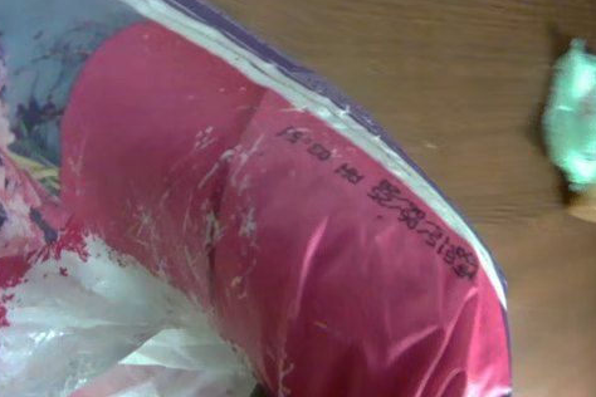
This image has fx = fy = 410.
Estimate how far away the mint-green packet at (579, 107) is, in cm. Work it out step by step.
Actual size: about 14.0 cm
Edge pixels: (573, 190), (584, 42)
Size in pixels = sqrt((584 - 573)^2 + (190 - 42)^2) = 148 px
Depth = focal length * actual size / size in pixels = 410 * 14.0 / 148 = 38.8 cm
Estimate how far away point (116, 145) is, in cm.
9.3
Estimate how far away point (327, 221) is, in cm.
6.6
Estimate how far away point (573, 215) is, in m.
0.43
